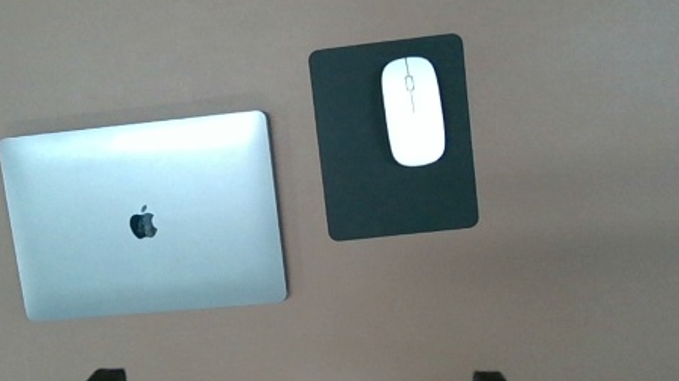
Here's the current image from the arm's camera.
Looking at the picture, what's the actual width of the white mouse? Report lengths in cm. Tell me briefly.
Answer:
About 5.6 cm, judging by the image.
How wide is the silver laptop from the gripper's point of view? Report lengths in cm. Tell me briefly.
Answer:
About 21.0 cm.
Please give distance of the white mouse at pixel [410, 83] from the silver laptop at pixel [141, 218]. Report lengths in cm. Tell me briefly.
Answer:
That's roughly 32.8 cm.
